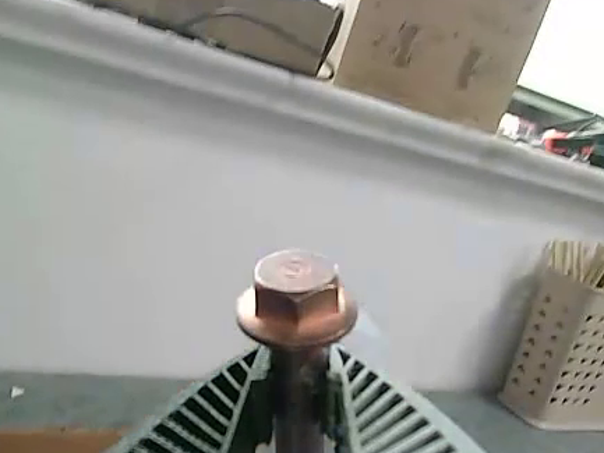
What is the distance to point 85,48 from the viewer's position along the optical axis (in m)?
0.428

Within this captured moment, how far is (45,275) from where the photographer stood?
1.530ft

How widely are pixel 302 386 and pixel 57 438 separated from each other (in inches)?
11.00

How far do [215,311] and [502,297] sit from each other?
12.42 inches

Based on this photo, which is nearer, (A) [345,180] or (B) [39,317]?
(B) [39,317]

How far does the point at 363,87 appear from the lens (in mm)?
520

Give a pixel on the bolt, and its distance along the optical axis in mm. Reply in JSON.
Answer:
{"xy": [299, 298], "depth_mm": 105}

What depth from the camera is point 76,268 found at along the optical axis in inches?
18.64

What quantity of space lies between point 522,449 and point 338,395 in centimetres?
55.7

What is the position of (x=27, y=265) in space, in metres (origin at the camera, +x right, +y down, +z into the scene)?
(-0.200, 0.029, 0.459)

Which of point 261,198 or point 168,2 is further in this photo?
point 261,198

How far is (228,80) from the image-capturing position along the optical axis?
468mm

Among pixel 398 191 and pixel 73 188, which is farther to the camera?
pixel 398 191

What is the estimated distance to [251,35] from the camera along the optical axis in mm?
486

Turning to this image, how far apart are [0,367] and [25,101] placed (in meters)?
0.200

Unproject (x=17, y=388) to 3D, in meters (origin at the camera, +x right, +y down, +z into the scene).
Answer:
(-0.210, 0.120, 0.461)

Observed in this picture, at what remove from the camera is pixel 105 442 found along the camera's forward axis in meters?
0.356

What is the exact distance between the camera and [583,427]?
672mm
